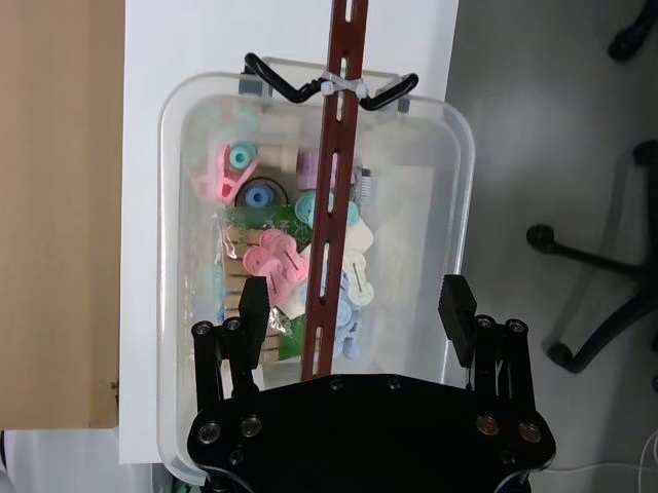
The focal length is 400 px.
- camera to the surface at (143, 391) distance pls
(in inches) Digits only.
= 15.8
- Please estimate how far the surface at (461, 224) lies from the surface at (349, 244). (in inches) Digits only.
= 5.6
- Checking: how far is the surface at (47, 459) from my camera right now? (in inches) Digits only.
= 22.7
